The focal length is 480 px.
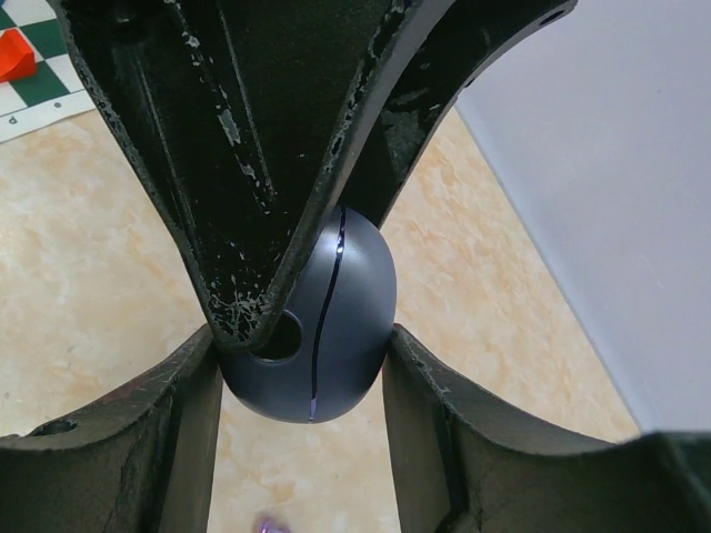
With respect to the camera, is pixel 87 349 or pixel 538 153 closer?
pixel 87 349

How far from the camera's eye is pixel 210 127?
0.090 metres

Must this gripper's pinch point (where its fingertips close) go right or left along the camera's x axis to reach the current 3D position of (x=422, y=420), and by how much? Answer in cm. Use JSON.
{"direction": "right", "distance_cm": 2.8}

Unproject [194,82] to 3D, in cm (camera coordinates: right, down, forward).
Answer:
(-3.0, -3.4, 8.7)

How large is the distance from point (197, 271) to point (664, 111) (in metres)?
0.562

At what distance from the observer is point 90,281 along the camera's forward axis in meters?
0.341

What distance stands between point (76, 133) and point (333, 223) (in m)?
0.355

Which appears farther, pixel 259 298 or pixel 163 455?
pixel 259 298

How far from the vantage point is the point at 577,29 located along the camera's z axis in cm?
55.3

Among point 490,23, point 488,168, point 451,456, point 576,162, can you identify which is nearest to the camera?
point 451,456

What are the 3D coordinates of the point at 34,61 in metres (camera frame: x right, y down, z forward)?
(-0.269, -0.172, 0.380)

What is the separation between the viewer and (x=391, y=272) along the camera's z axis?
0.420 ft

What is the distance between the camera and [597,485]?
0.043m

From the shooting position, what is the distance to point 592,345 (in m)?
0.619

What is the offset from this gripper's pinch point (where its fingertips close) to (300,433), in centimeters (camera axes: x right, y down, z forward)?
(-2.9, 11.1, 23.0)

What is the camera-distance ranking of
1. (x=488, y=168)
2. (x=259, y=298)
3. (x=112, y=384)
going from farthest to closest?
(x=488, y=168) → (x=112, y=384) → (x=259, y=298)

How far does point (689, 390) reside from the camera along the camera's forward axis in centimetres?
56.4

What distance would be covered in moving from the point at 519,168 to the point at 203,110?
24.28 inches

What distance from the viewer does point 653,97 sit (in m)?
0.518

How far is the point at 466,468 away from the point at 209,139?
0.072 metres

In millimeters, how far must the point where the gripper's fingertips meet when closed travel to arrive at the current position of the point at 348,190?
53

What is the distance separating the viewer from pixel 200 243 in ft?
0.333

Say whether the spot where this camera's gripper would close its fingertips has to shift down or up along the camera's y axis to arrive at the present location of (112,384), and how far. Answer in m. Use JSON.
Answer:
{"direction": "down", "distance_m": 0.061}

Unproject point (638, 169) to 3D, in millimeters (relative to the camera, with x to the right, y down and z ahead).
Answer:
(307, -106, 545)

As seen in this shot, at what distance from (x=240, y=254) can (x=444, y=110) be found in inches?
3.47

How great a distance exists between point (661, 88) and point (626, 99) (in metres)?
0.033

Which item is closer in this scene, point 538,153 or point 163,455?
point 163,455
